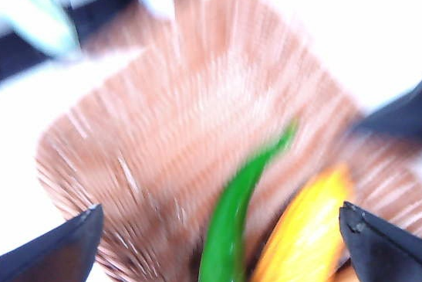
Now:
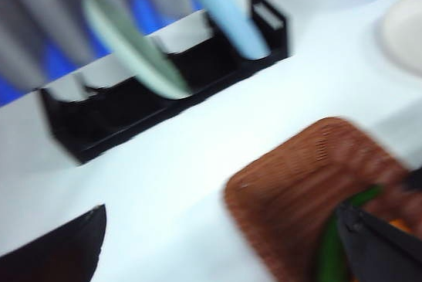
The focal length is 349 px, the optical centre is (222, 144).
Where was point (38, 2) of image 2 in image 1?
out of view
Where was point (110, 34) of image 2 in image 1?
out of view
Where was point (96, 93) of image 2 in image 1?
out of view
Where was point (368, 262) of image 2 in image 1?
on the gripper
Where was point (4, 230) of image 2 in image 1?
out of view
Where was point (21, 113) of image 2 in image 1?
out of view
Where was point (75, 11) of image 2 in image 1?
out of view
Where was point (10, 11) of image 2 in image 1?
out of view
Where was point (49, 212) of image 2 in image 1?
out of view
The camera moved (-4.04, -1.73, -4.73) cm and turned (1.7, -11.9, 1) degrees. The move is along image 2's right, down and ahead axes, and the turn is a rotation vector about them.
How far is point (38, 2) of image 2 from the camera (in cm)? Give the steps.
In image 1: out of view, so can't triangulate
Depth by eye ≈ 59.5 cm
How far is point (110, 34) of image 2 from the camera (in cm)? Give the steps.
In image 1: out of view, so can't triangulate
Depth by eye ≈ 44.7 cm
